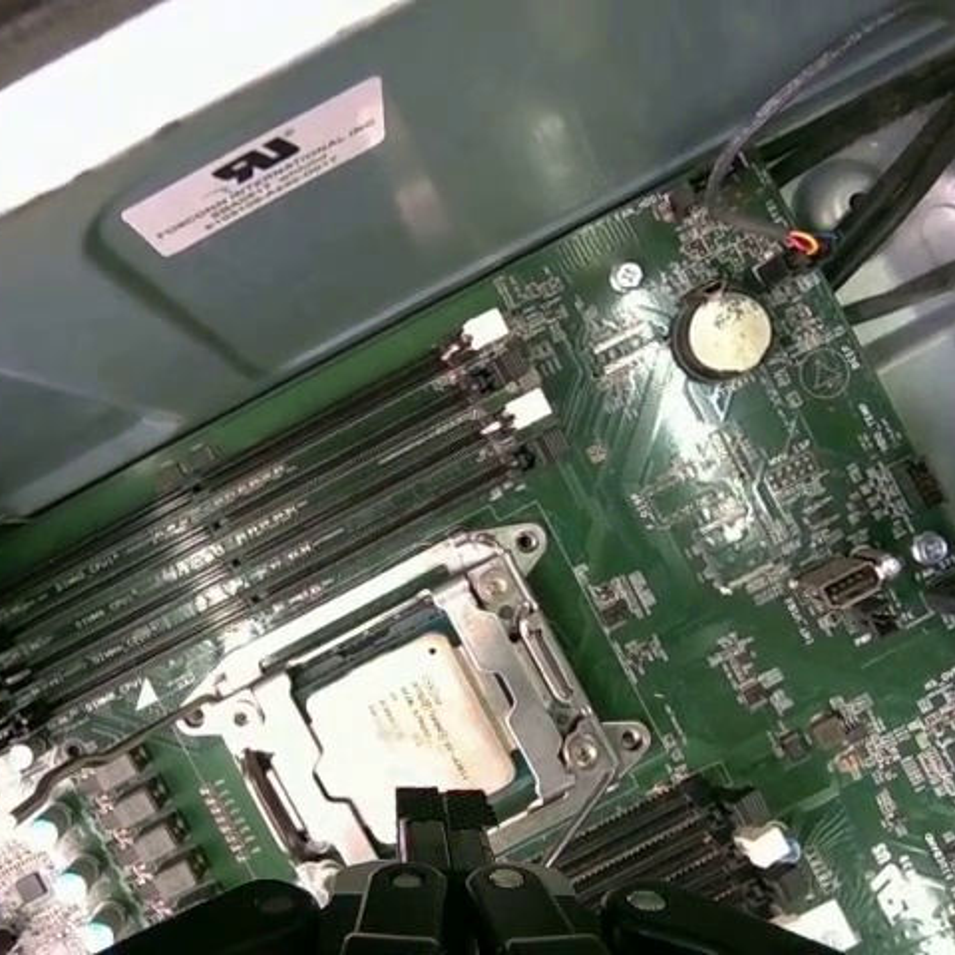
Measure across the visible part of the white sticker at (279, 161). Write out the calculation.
Real span ≈ 3.0 cm
Endpoints: (141, 236), (383, 106)
Span in the image = √((383 − 141)² + (236 − 106)²) = 275 px
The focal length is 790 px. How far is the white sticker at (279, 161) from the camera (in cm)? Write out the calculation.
Depth = focal length × real span ÷ span in the image = 790 × 3.0 ÷ 275 = 8.6 cm
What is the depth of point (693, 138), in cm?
17.6
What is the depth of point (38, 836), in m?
0.191
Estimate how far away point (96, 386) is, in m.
0.131
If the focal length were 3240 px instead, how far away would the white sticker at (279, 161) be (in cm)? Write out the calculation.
Depth = focal length × real span ÷ span in the image = 3240 × 3.0 ÷ 275 = 35.3 cm
